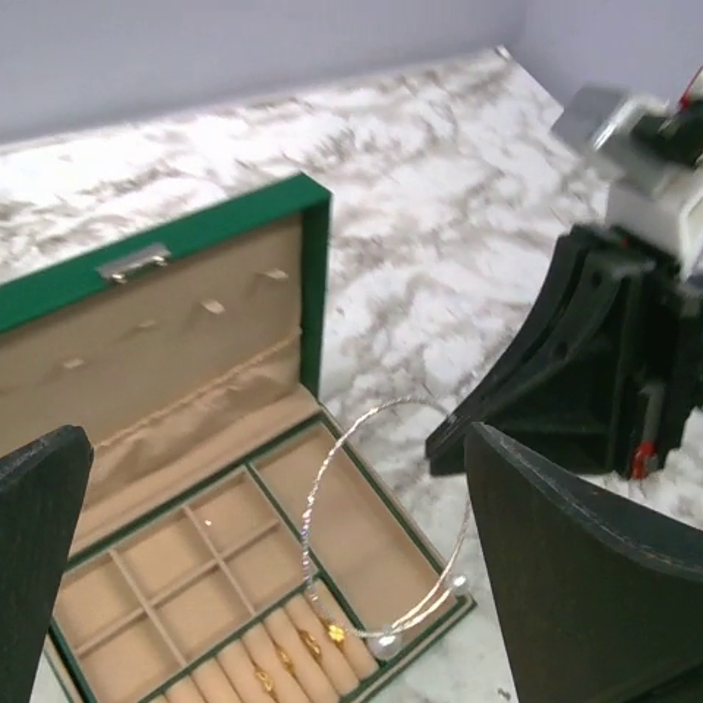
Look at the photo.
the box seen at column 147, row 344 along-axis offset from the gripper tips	14 centimeters.
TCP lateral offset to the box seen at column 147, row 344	Left by 8 centimeters.
